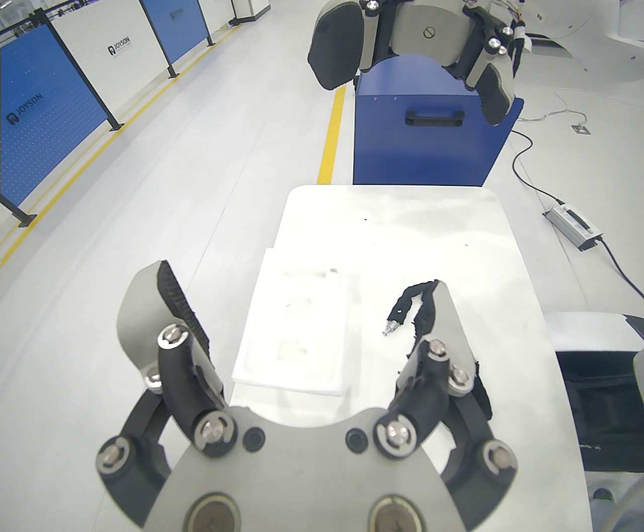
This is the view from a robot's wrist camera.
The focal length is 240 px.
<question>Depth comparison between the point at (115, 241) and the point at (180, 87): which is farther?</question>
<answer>The point at (180, 87).</answer>
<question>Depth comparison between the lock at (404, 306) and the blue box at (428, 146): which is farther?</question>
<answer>The blue box.</answer>
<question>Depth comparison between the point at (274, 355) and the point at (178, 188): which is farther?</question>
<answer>The point at (178, 188).</answer>
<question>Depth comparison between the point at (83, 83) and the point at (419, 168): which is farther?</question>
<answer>The point at (83, 83).</answer>
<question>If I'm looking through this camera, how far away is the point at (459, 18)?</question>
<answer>15.3cm.</answer>
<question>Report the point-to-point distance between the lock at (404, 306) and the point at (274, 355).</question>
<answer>27.9cm.</answer>
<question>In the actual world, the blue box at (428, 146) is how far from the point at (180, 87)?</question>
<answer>379.0cm.</answer>
